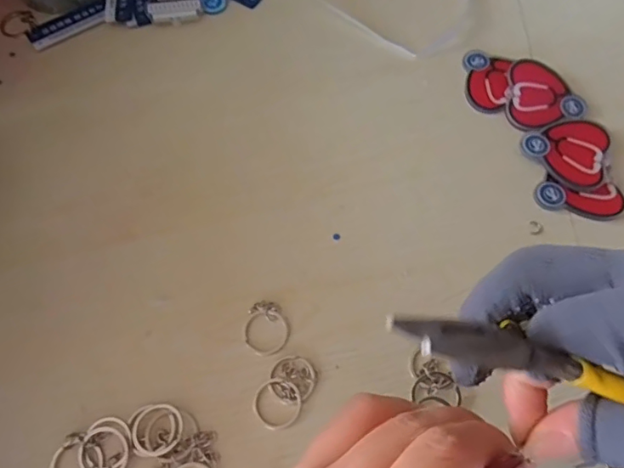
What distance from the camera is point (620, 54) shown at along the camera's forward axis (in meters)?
0.366

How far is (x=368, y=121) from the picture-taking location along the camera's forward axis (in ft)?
1.120

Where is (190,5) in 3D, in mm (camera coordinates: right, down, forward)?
(-90, -170, 383)

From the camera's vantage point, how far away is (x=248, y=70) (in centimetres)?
36.8

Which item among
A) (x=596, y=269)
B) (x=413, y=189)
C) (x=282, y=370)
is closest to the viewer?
(x=596, y=269)

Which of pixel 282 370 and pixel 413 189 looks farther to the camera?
pixel 413 189

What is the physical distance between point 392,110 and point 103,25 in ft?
0.729

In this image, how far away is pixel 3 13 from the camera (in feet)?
1.267

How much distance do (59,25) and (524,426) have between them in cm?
39.9

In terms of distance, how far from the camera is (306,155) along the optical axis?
1.085 feet

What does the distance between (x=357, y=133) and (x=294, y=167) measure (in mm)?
48

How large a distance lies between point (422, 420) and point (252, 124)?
0.240 m

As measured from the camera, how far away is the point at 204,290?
290mm

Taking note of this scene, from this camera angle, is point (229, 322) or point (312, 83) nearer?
point (229, 322)

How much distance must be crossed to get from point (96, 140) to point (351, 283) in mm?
200

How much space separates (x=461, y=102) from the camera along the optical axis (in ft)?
1.142

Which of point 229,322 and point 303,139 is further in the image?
point 303,139

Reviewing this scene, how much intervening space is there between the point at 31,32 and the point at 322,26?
212 mm

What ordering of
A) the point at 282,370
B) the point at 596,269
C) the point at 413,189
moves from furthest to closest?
the point at 413,189 > the point at 282,370 > the point at 596,269

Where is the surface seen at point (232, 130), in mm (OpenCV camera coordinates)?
(-53, -70, 345)

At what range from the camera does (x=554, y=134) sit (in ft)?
1.071

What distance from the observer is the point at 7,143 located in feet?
1.118

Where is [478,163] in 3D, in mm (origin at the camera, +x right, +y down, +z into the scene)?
(105, -45, 324)
